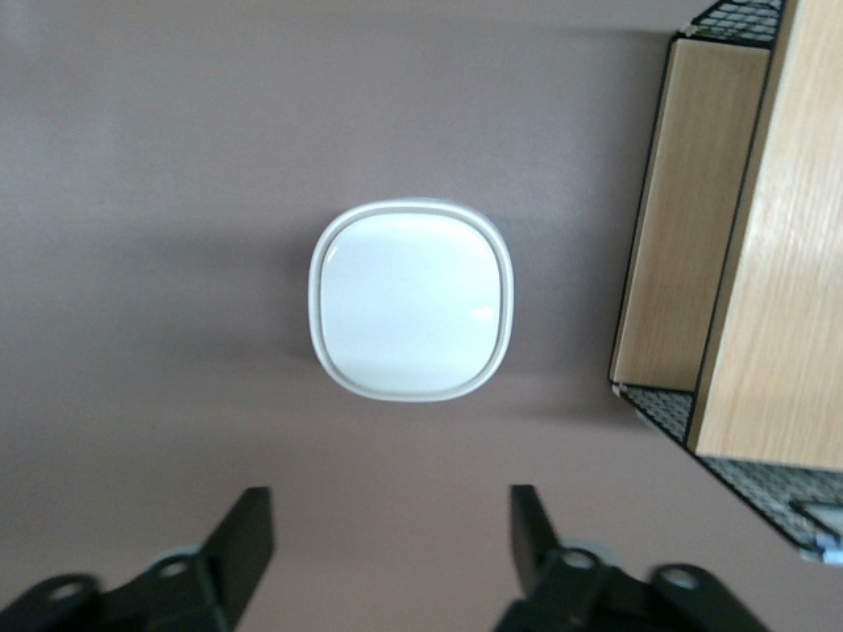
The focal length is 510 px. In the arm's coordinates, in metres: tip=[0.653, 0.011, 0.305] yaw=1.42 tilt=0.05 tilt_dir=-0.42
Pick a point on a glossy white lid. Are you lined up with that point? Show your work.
Glossy white lid: at (411, 296)
Going straight down, the gripper lands at: (416, 352)
Gap right in the picture ≈ -0.002 m
Gap up in the picture ≈ 0.036 m
Picture right, in the arm's axes = (cos(yaw), sin(yaw)) = (cos(1.42), sin(1.42)) = (0.150, 0.989)
Picture up, in the arm's axes = (-sin(yaw), cos(yaw)) = (-0.989, 0.150)
Move = gap right * picture right + gap up * picture up = -0.002 * (0.150, 0.989) + 0.036 * (-0.989, 0.150) = (-0.036, 0.003) m
Goal = tip + move = (0.653, 0.011) + (-0.036, 0.003) = (0.617, 0.014) m
Distance to move = sqrt((-0.036)^2 + 0.003^2) = 0.036 m
Lined up (within 0.02 m)? 0.036 >= 0.02, so no
